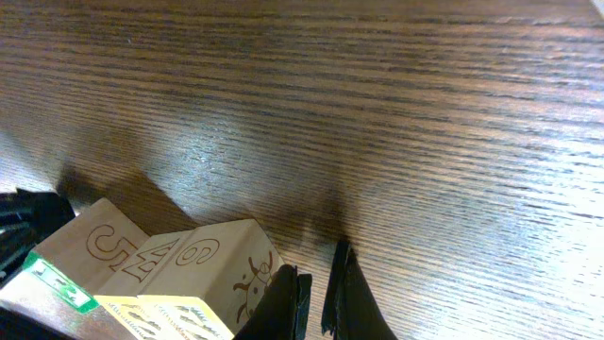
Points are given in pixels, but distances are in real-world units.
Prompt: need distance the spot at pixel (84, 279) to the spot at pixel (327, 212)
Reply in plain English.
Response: The distance of the spot at pixel (84, 279) from the spot at pixel (327, 212) is about 91 millimeters.

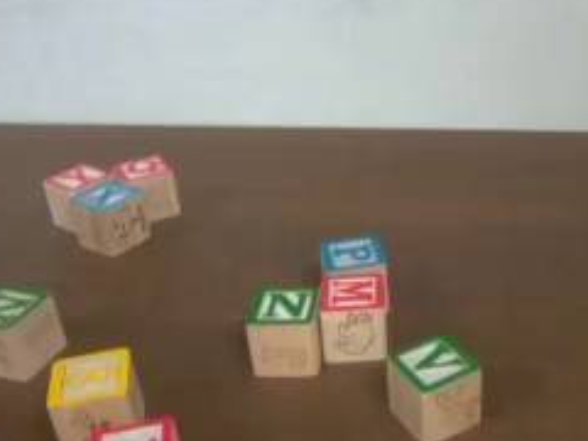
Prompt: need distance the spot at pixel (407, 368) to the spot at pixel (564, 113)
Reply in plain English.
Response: The distance of the spot at pixel (407, 368) from the spot at pixel (564, 113) is about 336 millimeters.

